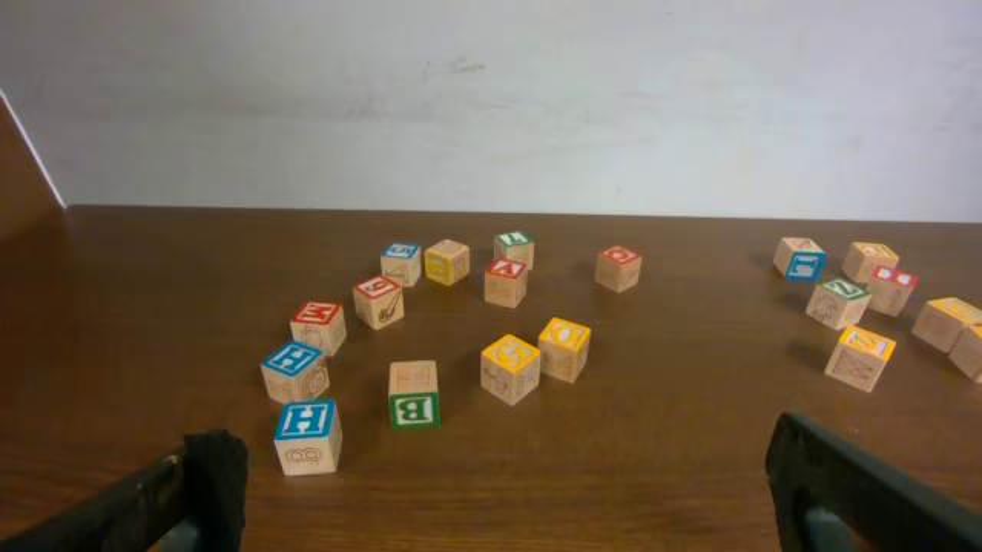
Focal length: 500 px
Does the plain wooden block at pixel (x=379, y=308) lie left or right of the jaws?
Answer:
left
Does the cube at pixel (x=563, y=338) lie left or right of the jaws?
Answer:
right
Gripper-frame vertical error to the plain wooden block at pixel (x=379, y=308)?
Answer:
down by 125 mm
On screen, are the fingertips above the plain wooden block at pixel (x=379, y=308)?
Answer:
no
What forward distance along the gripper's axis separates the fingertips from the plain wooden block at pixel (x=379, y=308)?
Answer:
273 mm
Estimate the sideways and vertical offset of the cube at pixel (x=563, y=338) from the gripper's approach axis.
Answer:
right by 51 mm, down by 121 mm
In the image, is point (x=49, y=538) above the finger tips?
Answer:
no
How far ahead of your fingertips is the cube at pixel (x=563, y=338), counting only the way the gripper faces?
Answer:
225 mm
